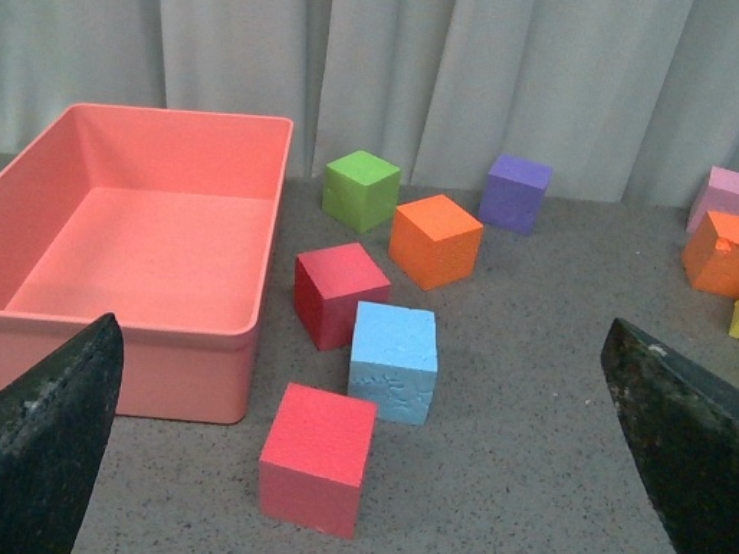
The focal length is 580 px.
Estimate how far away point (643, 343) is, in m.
0.089
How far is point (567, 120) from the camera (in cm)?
66.2
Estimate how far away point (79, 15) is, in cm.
63.0
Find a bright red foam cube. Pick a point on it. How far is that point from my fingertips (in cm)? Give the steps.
Where the fingertips would meet: at (363, 335), depth ≈ 10.2 cm
Bright red foam cube: at (317, 446), depth ≈ 33.5 cm
Ahead = object depth - fingertip depth = 33.5 - 10.2 = 23.3 cm
Right of the fingertips ≈ -0.3 cm
Down from the fingertips ≈ 10.8 cm
Straight-line distance = sqrt(ahead^2 + right^2 + down^2) = sqrt(23.3^2 + (-0.3)^2 + 10.8^2) = 25.7 cm
